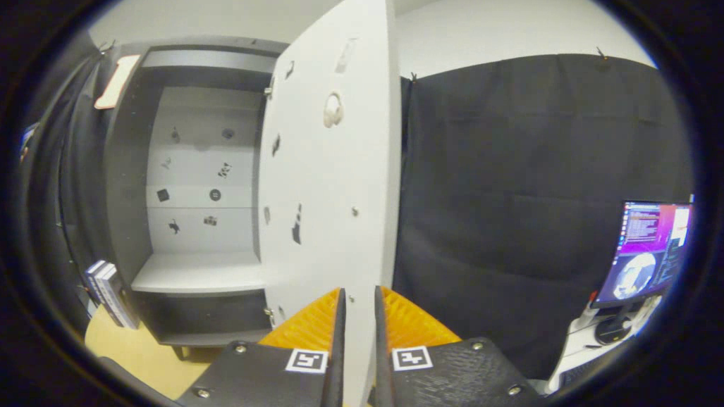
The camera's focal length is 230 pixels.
When you look at this picture and think about how far things are from the camera, which would you say is nearer, the spot at column 204, row 202 or the spot at column 304, row 163? Return JSON.

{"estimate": "spot at column 304, row 163"}

Which one is closer to the lens, the spot at column 449, row 243 or the spot at column 310, row 243, in this image? Return JSON.

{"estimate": "spot at column 310, row 243"}

Guess how far the spot at column 201, row 224 is from the lens. Give it in centimeters. A rough figure will do. Return JSON.

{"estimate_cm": 59}

